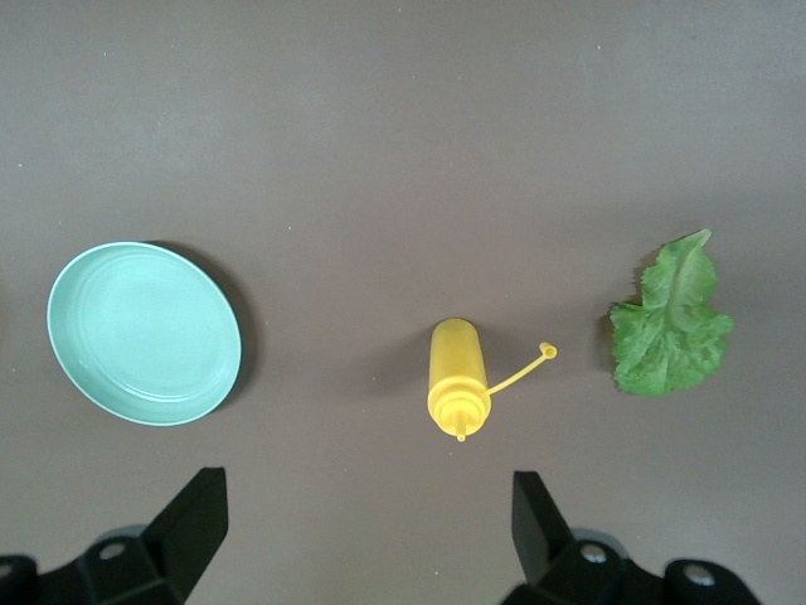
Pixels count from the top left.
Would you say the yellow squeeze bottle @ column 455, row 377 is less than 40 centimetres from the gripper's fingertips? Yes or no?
Yes
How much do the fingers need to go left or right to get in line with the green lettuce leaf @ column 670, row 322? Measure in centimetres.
26.9 centimetres to the right, more or less.
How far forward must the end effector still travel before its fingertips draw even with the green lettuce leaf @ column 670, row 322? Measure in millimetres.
Around 305 millimetres to go.
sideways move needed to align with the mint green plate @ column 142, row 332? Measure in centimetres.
That's 26.1 centimetres to the left.
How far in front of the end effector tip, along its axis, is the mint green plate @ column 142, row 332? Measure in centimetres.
About 34.6 centimetres along the axis.
